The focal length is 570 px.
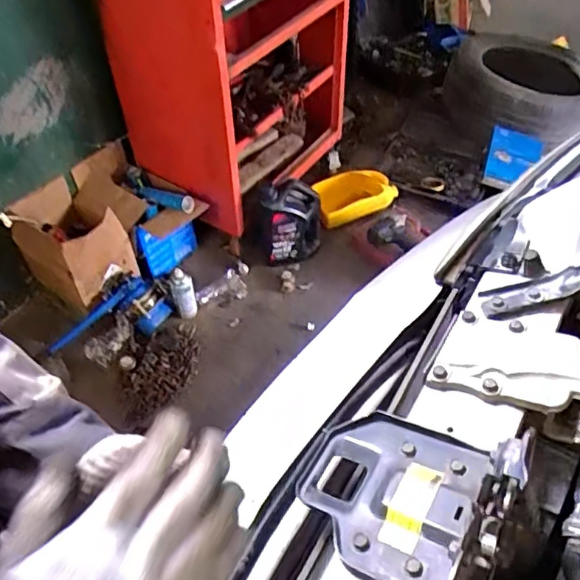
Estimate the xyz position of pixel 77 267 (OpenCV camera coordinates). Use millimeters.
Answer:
(-607, -64, 1633)

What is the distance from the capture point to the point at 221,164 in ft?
5.685

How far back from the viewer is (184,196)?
1815 millimetres

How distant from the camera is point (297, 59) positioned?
2055mm

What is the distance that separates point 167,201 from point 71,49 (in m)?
0.509

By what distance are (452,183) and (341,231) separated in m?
0.579

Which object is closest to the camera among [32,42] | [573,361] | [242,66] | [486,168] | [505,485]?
[505,485]

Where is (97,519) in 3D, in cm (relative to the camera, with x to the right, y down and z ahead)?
(-10.6, 12.6, 31.4)

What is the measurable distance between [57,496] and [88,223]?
1.693m

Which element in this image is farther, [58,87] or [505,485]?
[58,87]

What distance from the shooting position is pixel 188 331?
1823 millimetres

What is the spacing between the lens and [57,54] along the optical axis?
1.611 meters

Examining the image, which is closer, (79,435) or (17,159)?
(79,435)

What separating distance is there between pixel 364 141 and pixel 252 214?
112.4 centimetres

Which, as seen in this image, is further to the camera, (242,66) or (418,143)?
(418,143)

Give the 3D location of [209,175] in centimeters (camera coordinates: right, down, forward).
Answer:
(-25.1, -35.8, 179.3)

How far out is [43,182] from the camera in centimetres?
173.1

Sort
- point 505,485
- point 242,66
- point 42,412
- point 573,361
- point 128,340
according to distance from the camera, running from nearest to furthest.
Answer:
point 42,412 → point 505,485 → point 573,361 → point 128,340 → point 242,66

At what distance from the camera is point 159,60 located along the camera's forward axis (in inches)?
64.59

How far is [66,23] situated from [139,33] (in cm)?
20.1

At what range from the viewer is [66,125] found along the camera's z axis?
173.1cm

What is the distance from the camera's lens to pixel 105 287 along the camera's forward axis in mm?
1781

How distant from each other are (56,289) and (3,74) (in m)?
0.603
